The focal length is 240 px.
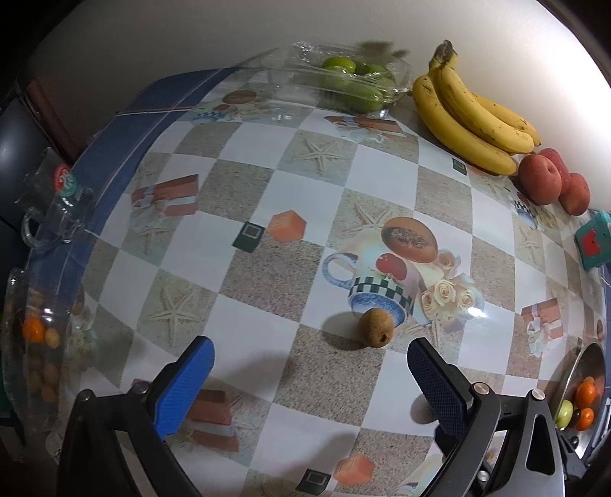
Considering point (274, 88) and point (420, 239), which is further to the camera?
point (274, 88)

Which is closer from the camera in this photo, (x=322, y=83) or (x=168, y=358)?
(x=168, y=358)

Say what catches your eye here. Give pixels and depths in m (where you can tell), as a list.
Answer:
- small brown round fruit (376,328): 0.140 m
- glass bowl (38,344)
- glass mug (57,214)

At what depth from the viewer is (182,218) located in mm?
190

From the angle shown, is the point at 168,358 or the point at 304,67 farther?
the point at 304,67

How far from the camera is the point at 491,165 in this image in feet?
0.654

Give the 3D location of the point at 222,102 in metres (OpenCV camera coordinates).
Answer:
(-0.123, -0.234, 0.252)

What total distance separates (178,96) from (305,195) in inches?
12.98

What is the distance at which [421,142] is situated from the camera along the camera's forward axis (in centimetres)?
22.4

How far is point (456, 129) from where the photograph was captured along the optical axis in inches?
7.71

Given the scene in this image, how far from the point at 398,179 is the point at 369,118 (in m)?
0.104

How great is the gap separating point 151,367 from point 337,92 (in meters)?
0.344

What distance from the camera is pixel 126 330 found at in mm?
156

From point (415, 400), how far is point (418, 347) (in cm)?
8.1

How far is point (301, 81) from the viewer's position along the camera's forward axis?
225 mm

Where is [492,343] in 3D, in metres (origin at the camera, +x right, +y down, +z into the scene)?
(0.161, 0.066, 0.153)

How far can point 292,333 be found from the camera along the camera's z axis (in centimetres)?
16.1

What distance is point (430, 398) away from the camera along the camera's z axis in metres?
0.081
